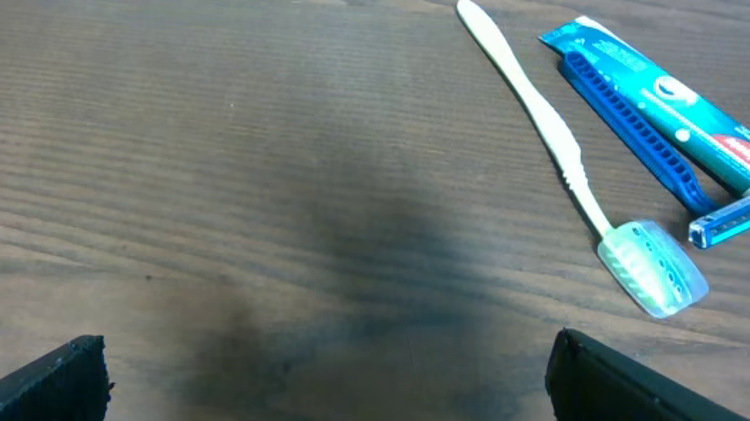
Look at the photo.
To centre the toothbrush at pixel x=651, y=266, which direction would be counterproductive to pan, left or right?
A) right
B) left
Answer: B)
As a diptych made by cutting this image in two, which panel shows the toothbrush at pixel x=651, y=266, right or left?
A) right
B) left
Answer: A)
If a horizontal line swept down the image from its top edge, which would it touch first, the toothpaste tube at pixel x=715, y=138 or the toothbrush at pixel x=651, y=266?
A) the toothbrush
B) the toothpaste tube
Answer: B)
